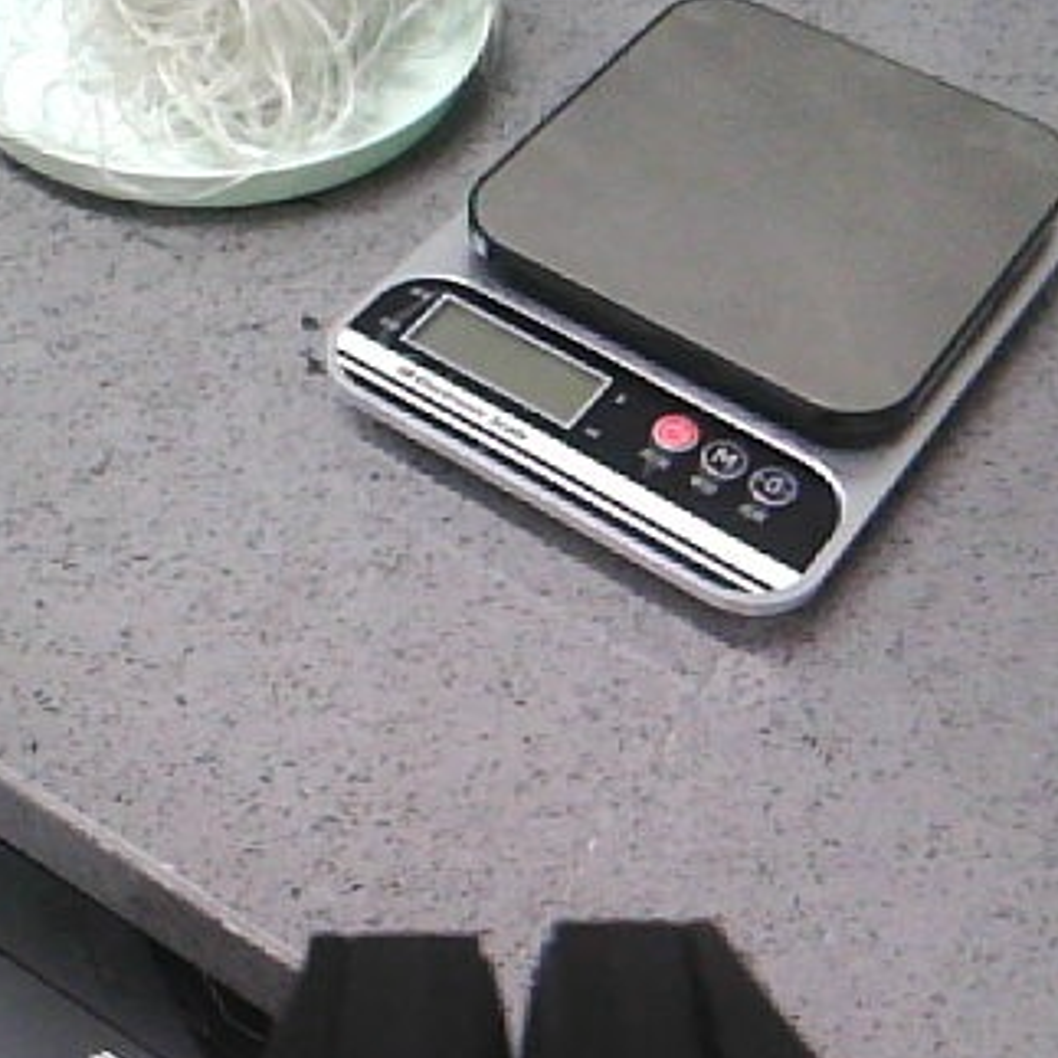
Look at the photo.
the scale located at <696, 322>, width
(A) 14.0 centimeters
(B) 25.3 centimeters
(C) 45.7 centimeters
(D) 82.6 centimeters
A
